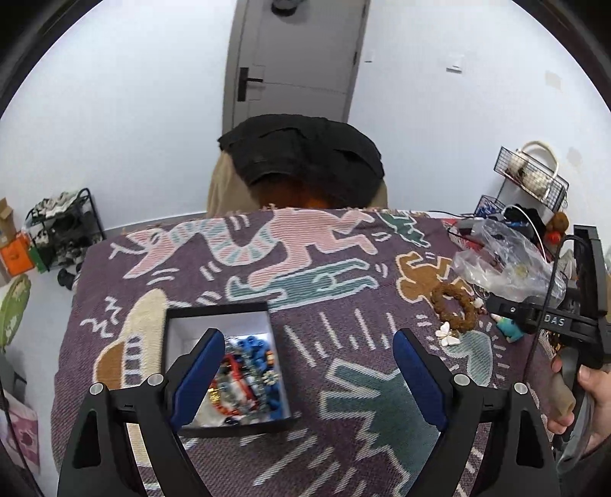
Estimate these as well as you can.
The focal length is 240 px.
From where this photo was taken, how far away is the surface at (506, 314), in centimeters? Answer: 17.4
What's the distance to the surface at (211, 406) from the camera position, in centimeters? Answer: 18.0
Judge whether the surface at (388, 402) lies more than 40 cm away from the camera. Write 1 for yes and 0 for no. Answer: 0
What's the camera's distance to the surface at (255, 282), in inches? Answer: 12.5
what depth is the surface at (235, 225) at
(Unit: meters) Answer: 0.379
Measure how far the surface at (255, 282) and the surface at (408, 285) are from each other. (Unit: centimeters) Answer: 23.8
